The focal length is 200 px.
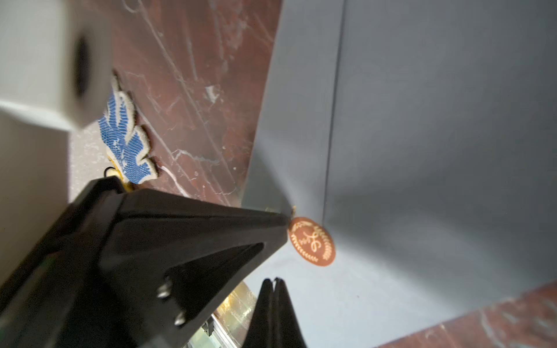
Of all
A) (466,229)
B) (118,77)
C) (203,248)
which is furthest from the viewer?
(118,77)

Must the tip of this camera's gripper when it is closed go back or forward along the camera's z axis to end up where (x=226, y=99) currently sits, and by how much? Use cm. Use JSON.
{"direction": "forward", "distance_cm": 2.1}

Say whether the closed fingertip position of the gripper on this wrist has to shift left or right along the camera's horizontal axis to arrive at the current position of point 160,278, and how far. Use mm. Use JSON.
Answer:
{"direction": "left", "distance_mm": 45}

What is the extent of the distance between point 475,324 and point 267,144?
0.351ft

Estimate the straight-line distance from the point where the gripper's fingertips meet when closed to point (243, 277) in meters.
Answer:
0.02

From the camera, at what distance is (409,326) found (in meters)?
0.09

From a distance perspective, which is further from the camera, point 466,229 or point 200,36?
point 200,36

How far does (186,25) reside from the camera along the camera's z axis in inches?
4.56

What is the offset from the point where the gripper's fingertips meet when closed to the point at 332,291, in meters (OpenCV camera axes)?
(0.034, 0.012, 0.019)

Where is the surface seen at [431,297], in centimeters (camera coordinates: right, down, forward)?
(6.4, 4.6, 7.8)

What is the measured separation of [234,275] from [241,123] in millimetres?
79

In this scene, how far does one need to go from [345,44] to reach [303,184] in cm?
5.7

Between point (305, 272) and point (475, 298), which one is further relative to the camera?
point (305, 272)

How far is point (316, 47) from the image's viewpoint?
7.3cm

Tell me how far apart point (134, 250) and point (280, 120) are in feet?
0.26

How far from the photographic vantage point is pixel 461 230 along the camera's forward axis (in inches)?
2.50

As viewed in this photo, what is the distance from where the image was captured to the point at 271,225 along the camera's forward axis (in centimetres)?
10.5

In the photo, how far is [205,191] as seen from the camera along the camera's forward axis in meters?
0.18

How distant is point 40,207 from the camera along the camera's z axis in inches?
2.94

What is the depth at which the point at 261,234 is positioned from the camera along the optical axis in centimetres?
10.3

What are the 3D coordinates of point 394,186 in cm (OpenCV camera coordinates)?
(4.5, 0.4, 7.2)

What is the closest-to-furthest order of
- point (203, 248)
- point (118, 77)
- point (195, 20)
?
point (203, 248) < point (195, 20) < point (118, 77)

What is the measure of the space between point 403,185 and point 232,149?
0.10 m

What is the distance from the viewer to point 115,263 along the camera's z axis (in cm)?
6.7

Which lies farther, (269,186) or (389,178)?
(269,186)

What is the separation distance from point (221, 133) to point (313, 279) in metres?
0.10

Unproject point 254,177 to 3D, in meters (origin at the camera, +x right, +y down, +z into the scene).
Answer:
(-0.011, 0.001, 0.123)
